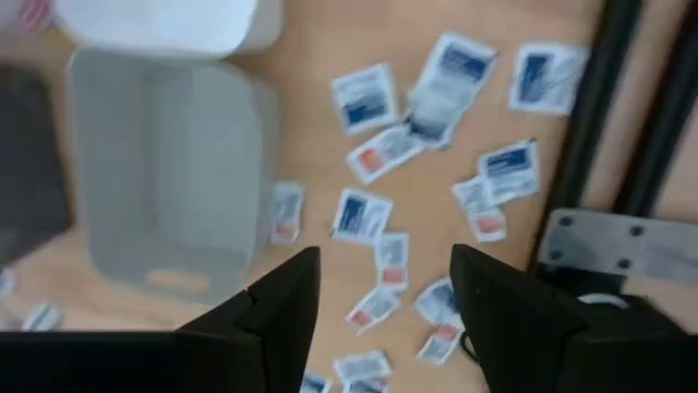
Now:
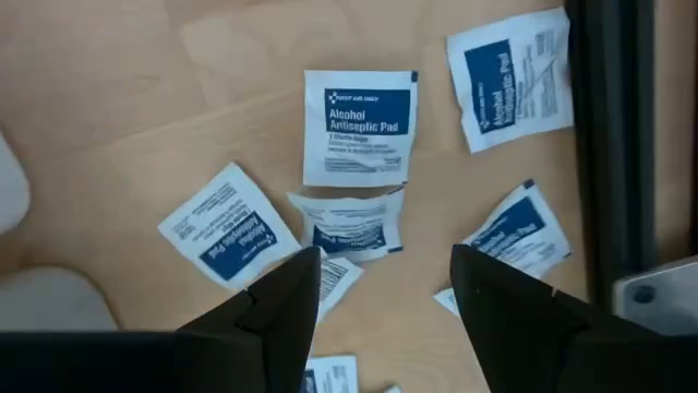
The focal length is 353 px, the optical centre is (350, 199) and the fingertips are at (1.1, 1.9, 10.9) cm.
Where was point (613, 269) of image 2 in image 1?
[557, 205]
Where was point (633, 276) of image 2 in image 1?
[564, 210]
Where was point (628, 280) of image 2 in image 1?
[561, 209]
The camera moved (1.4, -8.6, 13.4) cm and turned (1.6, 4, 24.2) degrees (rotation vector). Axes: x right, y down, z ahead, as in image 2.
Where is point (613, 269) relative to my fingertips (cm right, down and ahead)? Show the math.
Same point in image 1: (557, 205)
Lens distortion: small
Corrected for the turn = (557, 205) rotated by (-1.6, -4, -24.2) degrees = (512, 137)
Parallax in y = 137 - 269 = -132 px
Pixels from centre = 137 - 199 = -62 px
Depth = (focal length * move down - pixels from centre * move ahead) / parallax = (353 * (-8.6) - (-62) * 13.4) / (-132) = (-3035.8 - (-830.8)) / (-132) = -2205 / (-132) = 16.7 cm
Right of the camera: about 12.6 cm
Down from the camera: about 3.4 cm
Offset = (right, down, depth) - fingertips = (12.6, 3.4, 16.7) - (1.1, 1.9, 10.9) = (11.5, 1.5, 5.8) cm
If I closed now, would that point be between the fingertips? no
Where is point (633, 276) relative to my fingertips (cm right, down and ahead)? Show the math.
Same point in image 1: (564, 210)
Lens distortion: small
Corrected for the turn = (564, 210) rotated by (-1.6, -4, -24.2) degrees = (520, 139)
Parallax in y = 139 - 276 = -137 px
Pixels from centre = 139 - 199 = -60 px
Depth = (focal length * move down - pixels from centre * move ahead) / parallax = (353 * (-8.6) - (-60) * 13.4) / (-137) = (-3035.8 - (-804)) / (-137) = -2231.8 / (-137) = 16.3 cm
Right of the camera: about 13.2 cm
Down from the camera: about 3.7 cm
Offset = (right, down, depth) - fingertips = (13.2, 3.7, 16.3) - (1.1, 1.9, 10.9) = (12.1, 1.8, 5.4) cm
If I closed now, would that point be between the fingertips? no
